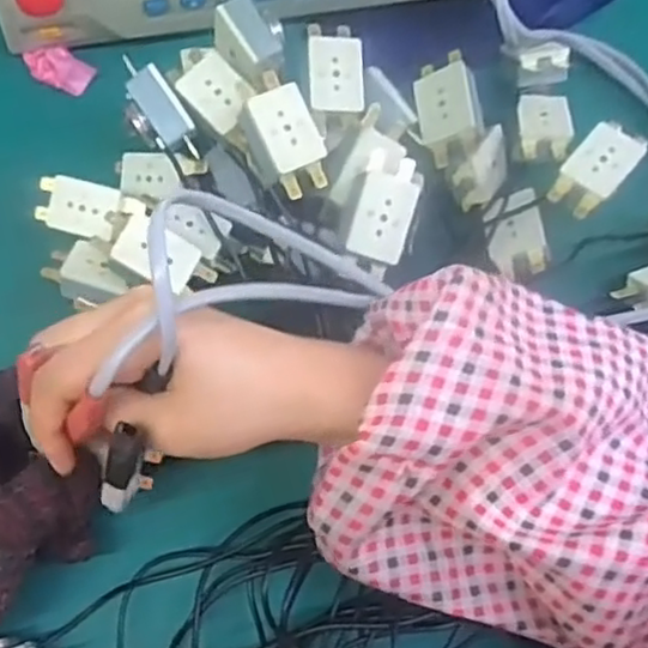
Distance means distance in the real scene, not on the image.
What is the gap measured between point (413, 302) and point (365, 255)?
67 millimetres

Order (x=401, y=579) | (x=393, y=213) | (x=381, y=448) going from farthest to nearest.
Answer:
1. (x=393, y=213)
2. (x=401, y=579)
3. (x=381, y=448)

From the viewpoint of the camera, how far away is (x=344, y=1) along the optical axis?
0.488 metres

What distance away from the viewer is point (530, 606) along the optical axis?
0.327 meters

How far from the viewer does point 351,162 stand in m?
0.402

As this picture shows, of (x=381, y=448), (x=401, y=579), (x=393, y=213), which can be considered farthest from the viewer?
(x=393, y=213)

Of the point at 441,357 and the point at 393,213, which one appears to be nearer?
the point at 441,357

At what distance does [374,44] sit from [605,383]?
28.3cm

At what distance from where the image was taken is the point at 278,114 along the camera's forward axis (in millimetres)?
388

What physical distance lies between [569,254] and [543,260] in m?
0.021

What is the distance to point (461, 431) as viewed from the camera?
28.8 centimetres

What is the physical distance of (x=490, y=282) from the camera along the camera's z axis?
316 millimetres

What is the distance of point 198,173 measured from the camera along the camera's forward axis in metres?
0.422

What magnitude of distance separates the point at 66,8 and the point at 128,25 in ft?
0.114

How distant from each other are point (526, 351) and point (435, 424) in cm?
4.8

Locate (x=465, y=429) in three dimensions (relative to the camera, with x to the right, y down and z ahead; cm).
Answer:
(4.8, 3.8, 28.8)

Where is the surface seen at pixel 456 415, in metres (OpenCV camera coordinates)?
(0.045, 0.033, 0.289)

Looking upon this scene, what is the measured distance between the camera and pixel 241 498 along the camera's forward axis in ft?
1.320

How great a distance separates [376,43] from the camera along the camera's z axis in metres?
0.511

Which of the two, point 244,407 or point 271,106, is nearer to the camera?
point 244,407

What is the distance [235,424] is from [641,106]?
33.0 centimetres

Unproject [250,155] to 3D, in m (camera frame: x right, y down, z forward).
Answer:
(-0.037, -0.080, 0.397)

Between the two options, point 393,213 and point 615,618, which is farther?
point 393,213
